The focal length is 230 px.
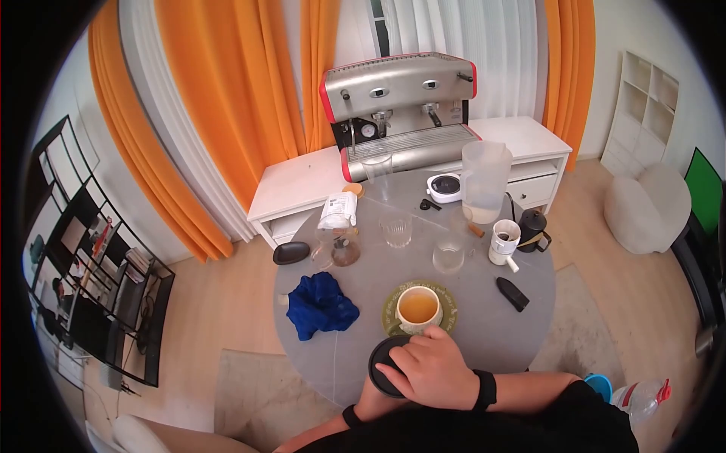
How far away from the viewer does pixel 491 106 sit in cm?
120.6

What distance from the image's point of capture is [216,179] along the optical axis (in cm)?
113.4

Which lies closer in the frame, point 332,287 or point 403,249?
point 332,287

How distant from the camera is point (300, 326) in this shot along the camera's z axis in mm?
477

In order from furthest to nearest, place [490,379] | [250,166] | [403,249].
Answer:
[250,166] → [403,249] → [490,379]

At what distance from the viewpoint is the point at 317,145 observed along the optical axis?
1261 mm

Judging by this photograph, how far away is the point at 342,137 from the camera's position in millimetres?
959

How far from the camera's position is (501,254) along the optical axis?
0.495 metres

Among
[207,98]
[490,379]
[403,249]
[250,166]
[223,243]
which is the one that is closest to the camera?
[490,379]

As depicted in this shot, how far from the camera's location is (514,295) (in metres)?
0.451

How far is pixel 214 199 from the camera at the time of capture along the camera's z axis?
1.262 metres

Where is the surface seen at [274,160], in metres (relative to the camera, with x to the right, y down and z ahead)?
(-0.627, -0.424, 1.219)

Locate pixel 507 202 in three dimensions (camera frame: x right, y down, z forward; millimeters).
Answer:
(387, -94, 643)

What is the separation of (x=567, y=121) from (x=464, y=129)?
98.7cm

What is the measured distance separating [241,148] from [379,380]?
1.225 metres

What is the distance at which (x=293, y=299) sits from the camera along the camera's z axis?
0.493m

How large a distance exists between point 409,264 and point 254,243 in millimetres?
1511

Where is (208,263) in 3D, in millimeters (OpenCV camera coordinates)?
(-1394, 249, 1501)

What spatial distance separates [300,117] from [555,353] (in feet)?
5.880

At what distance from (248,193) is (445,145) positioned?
1105 mm

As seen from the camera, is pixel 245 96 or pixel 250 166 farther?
pixel 250 166

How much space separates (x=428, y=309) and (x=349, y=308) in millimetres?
187

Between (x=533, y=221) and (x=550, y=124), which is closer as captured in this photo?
(x=533, y=221)
